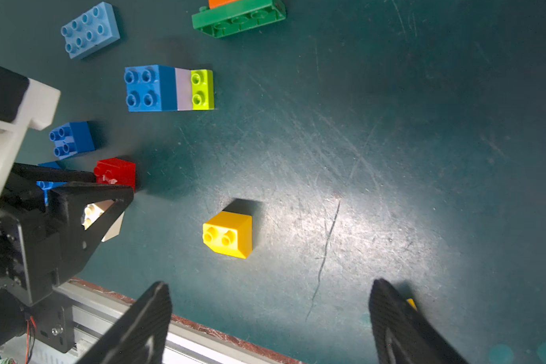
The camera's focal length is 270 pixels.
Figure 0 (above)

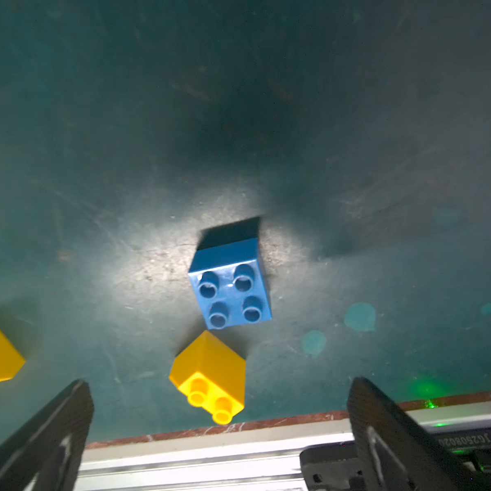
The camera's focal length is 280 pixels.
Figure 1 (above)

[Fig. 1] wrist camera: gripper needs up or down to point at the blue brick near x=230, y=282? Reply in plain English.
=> Looks like up.
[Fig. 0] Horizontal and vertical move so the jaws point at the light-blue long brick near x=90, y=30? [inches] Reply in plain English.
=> Jog 6.8 inches to the left and 2.7 inches up.
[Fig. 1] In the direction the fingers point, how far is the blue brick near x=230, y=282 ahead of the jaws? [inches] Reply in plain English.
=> 1.6 inches forward.
